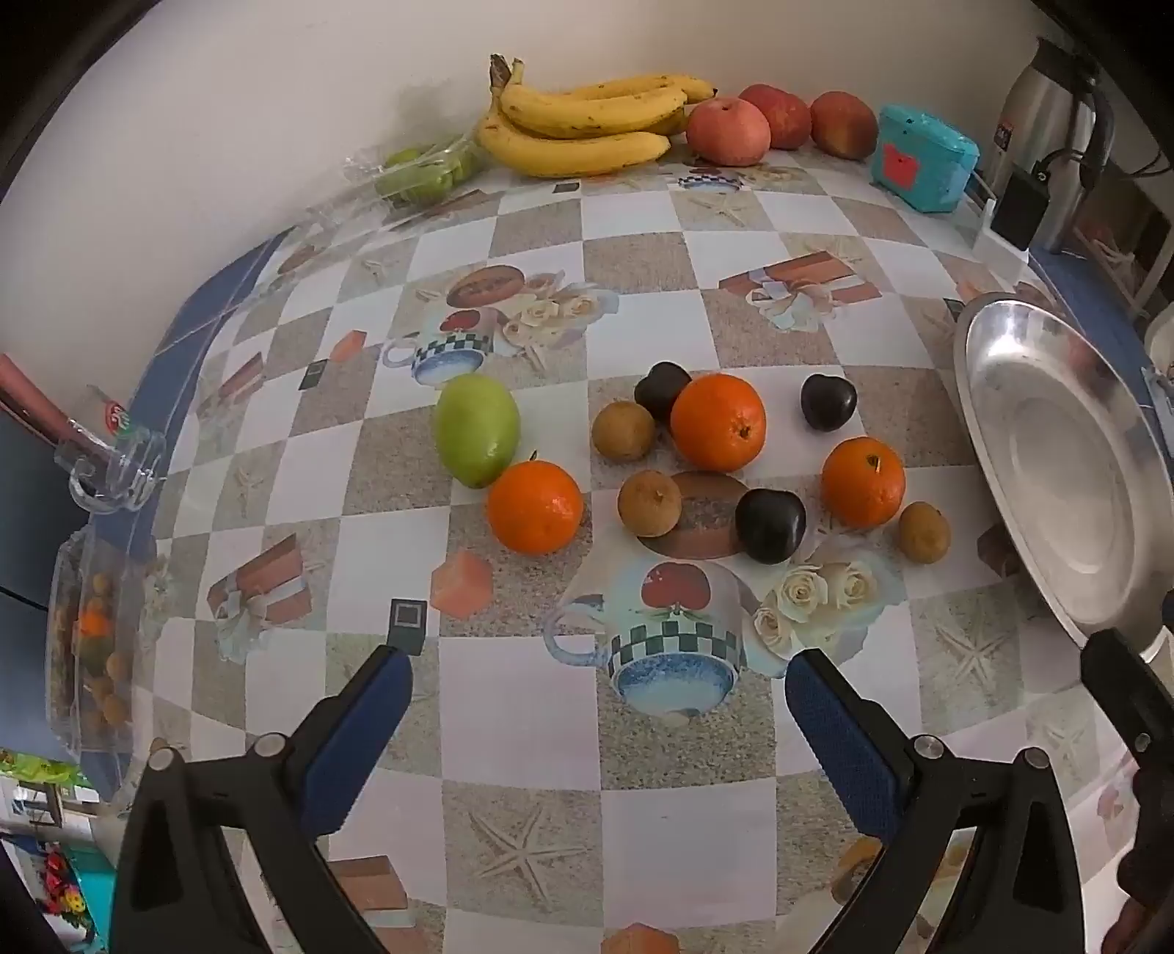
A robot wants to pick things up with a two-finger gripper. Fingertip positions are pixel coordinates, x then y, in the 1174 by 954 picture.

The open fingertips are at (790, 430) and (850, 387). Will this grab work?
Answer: Yes

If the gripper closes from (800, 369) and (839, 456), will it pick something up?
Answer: No

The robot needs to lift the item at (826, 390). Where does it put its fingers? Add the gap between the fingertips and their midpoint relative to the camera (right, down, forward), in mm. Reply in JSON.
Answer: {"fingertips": [[763, 398], [880, 412]], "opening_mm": 60, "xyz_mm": [107, -52, 186]}

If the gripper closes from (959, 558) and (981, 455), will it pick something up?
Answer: No

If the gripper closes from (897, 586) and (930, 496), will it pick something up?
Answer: Yes

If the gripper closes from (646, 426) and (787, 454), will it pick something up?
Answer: Yes

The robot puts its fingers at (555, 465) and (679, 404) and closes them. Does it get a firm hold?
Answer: No

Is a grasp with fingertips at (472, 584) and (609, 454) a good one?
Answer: Yes

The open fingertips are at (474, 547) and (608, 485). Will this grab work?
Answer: Yes

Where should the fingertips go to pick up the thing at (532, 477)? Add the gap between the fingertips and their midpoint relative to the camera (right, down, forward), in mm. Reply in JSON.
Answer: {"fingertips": [[484, 562], [600, 478]], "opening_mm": 59, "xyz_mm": [-21, 1, 183]}

